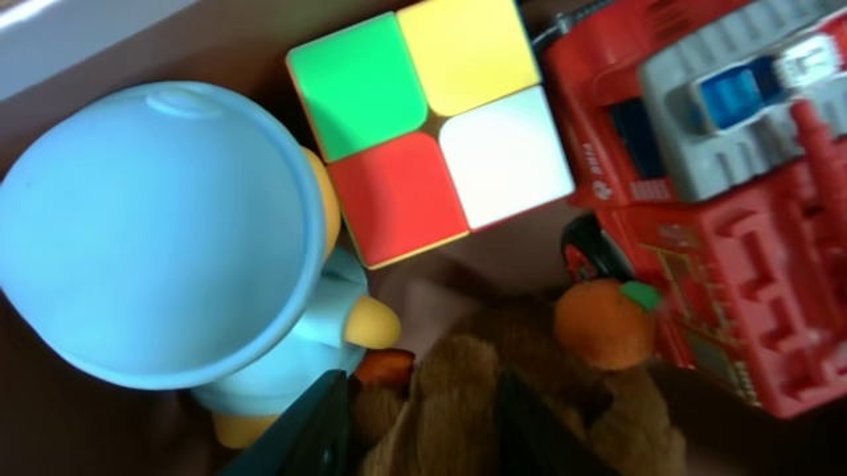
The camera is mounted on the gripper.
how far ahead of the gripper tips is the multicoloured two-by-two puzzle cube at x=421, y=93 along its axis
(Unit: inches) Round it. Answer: I'd say 1 inch.
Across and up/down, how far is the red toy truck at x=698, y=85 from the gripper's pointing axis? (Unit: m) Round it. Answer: Go 0.05 metres right and 0.06 metres up.
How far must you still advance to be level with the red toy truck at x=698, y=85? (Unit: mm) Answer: Still 6 millimetres.
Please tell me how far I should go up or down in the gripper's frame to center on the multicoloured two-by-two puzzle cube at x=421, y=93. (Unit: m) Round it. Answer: It's 0.06 metres up in the gripper's frame.
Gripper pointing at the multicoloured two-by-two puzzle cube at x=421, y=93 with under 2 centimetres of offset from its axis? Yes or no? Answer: no
